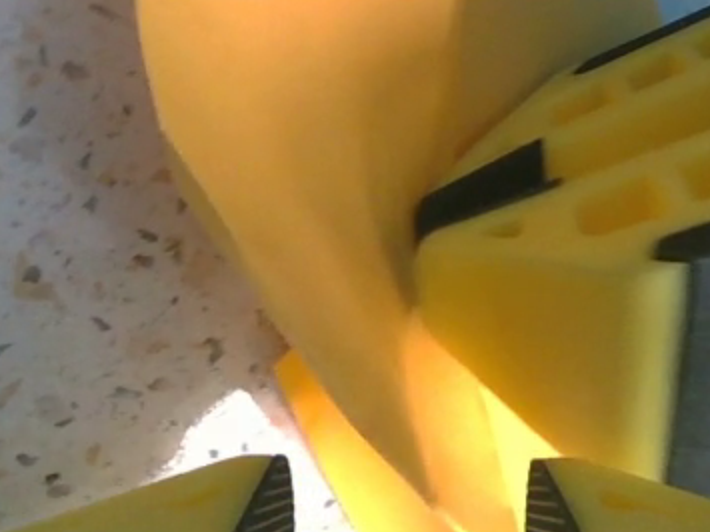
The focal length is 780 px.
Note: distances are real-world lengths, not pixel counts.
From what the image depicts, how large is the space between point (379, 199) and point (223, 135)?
0.026 metres

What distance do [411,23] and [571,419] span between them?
5.7 cm

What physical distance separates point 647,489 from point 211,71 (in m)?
0.066

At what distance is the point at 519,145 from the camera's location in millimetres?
114

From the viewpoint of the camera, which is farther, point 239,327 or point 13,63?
point 239,327

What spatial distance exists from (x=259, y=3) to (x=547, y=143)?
4.4 centimetres

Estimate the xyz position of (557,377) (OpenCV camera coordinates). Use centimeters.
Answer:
(2.4, 1.3, 9.1)

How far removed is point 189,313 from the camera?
102 millimetres

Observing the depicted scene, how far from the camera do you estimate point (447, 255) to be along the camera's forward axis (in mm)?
100

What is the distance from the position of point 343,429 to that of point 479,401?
0.071 ft

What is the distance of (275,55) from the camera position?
0.094 meters

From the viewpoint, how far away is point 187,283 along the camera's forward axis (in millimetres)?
101

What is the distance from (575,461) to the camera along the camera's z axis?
0.086 meters

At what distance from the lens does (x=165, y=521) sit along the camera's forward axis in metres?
0.076

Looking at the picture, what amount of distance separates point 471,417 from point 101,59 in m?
0.072

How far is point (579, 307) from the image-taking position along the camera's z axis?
84 mm

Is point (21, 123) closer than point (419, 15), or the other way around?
point (21, 123)

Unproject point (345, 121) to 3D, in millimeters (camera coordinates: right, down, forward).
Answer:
(-1, -19, 102)

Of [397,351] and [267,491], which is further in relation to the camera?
[397,351]

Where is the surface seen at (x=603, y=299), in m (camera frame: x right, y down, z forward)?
(0.026, 0.003, 0.080)

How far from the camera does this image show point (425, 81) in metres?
0.111
